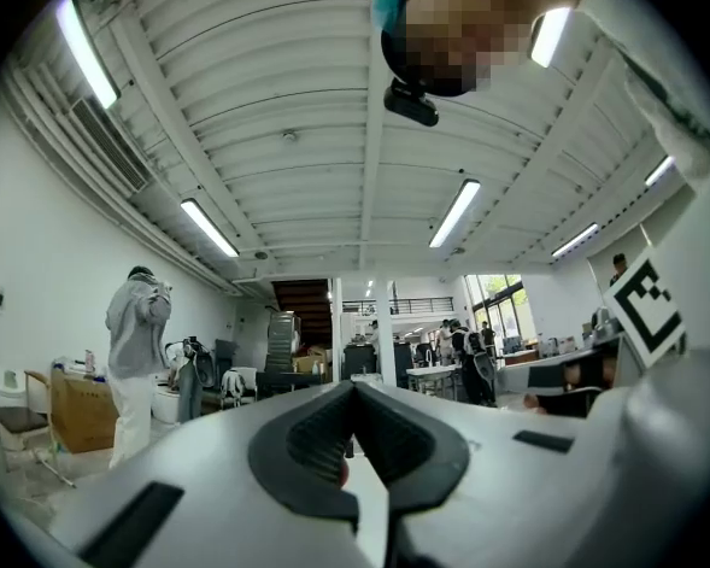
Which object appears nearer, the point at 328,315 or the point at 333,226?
the point at 333,226

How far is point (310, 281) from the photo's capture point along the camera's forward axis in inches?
165.75

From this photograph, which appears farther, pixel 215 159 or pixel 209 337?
pixel 209 337

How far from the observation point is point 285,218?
8.037 feet

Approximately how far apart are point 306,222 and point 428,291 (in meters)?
5.514

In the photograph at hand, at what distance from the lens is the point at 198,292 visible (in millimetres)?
3042

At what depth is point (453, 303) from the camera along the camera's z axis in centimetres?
643.8

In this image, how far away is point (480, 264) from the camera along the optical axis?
3.903 metres

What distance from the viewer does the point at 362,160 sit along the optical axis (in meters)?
1.727

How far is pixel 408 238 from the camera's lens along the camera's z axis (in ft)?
10.055

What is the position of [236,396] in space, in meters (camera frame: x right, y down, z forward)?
(-1.826, 1.726, 2.223)

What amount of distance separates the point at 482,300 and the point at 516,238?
3.953 m

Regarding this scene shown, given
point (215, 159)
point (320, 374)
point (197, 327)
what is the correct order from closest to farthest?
point (215, 159) → point (320, 374) → point (197, 327)

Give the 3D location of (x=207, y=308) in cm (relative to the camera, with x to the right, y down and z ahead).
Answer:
(-322.7, 50.6, 331.7)

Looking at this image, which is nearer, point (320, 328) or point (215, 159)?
point (215, 159)

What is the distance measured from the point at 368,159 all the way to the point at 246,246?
8.205 ft

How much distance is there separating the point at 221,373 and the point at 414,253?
16.312 feet

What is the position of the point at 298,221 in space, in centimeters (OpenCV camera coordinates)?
(-82.5, -92.4, 253.0)

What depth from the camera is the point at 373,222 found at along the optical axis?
8.789 feet

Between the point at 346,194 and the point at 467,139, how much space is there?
1496 millimetres

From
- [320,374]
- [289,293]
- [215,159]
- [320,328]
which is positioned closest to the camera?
[215,159]

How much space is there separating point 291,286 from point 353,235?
6.822ft

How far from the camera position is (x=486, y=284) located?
616.2cm
